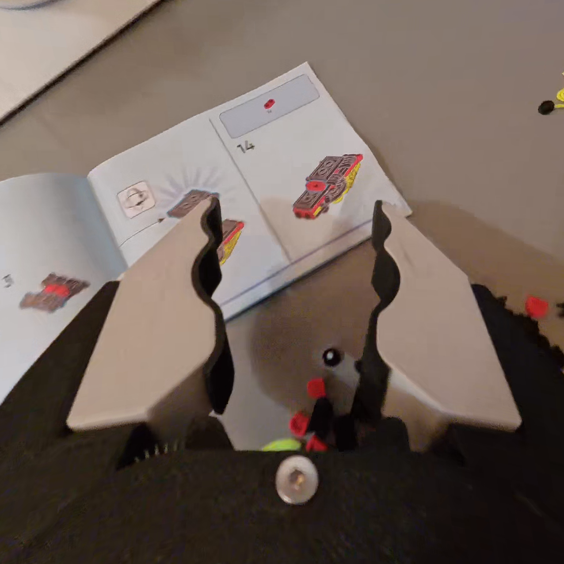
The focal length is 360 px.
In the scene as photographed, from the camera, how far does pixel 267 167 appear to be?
0.18 m

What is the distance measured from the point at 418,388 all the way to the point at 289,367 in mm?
103

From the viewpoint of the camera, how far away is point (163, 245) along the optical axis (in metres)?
0.11

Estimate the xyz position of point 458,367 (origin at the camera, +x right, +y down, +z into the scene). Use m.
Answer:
(0.035, 0.016, 0.071)

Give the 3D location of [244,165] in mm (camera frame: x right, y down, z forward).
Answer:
(-19, -62, 178)

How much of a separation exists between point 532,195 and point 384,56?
10.9cm

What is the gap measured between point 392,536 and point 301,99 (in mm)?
187

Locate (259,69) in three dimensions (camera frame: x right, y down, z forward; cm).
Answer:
(-1.2, -12.2, 18.9)

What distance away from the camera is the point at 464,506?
0.05 metres

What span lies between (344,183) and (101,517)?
152 millimetres

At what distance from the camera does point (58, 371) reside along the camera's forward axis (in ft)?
0.24

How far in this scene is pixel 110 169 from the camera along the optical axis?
183mm

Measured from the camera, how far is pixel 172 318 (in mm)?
84

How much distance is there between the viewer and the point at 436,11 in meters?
0.18

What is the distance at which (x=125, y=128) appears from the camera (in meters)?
0.19

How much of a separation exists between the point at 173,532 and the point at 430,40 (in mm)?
235

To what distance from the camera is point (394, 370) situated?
7.1 centimetres
